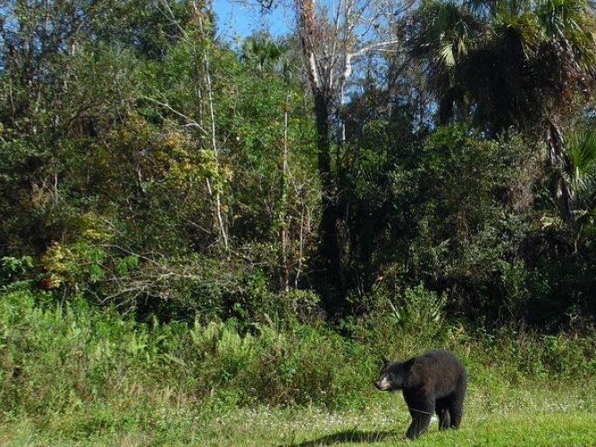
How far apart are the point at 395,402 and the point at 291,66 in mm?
11346

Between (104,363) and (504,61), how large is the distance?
11380 mm

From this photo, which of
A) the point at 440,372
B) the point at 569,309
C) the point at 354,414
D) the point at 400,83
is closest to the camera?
the point at 440,372

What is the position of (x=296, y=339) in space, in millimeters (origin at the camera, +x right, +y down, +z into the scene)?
(-34, 2198, 13414)

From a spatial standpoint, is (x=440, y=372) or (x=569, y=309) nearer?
(x=440, y=372)

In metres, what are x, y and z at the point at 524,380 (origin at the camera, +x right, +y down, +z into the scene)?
(4.18, 2.90, 13.04)

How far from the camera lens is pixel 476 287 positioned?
1726 centimetres

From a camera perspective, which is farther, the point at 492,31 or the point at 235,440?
the point at 492,31

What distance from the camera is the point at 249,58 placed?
21.4m

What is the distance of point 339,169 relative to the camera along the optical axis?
18.0m

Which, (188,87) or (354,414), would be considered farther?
(188,87)

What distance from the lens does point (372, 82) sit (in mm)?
19106

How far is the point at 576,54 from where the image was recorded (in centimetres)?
1643

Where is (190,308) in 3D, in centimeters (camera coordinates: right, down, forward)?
(-232, 185, 1530)

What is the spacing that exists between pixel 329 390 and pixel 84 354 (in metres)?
3.96

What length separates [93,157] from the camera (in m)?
18.7

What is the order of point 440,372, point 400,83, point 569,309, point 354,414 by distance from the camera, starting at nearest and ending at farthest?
point 440,372 → point 354,414 → point 569,309 → point 400,83

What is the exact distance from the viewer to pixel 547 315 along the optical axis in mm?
16411

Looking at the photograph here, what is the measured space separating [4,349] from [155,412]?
2555 mm

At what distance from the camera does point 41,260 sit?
16.2 m

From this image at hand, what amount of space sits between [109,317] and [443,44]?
1001cm

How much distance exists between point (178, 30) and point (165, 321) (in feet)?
27.6

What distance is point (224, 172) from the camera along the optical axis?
15847mm
